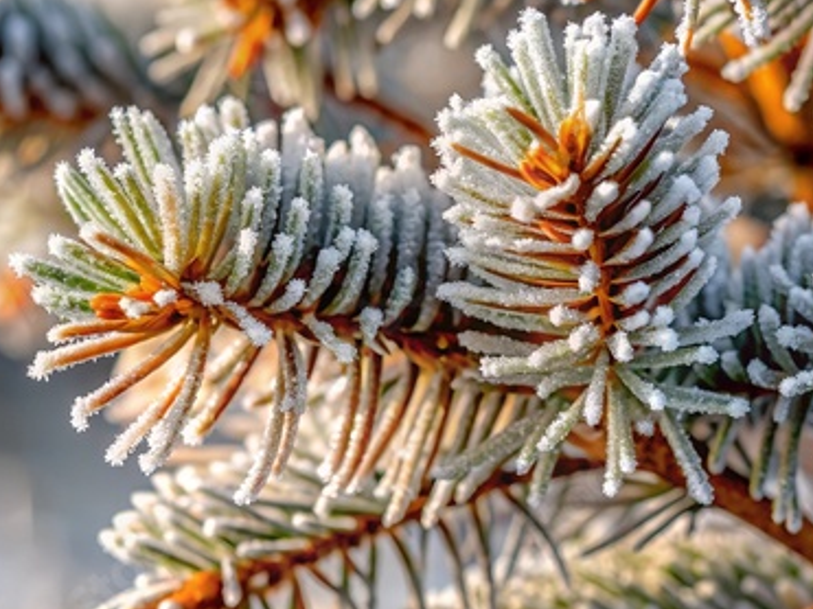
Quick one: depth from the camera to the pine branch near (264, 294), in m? 0.289 meters
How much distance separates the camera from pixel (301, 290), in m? 0.289 meters
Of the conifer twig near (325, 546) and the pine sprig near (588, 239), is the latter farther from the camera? no
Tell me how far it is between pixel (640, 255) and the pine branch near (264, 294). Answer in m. 0.053 meters
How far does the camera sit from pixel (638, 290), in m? 0.283 meters
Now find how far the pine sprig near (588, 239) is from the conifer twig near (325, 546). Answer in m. 0.093 meters
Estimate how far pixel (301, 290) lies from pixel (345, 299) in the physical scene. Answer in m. 0.010 meters
